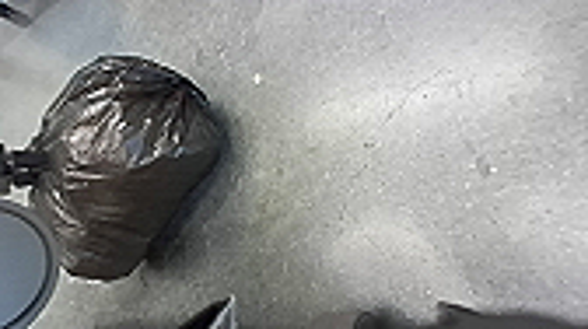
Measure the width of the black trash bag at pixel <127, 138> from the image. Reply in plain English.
I'd estimate 226 millimetres.
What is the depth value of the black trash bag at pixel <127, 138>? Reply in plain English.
I'd estimate 416 millimetres.
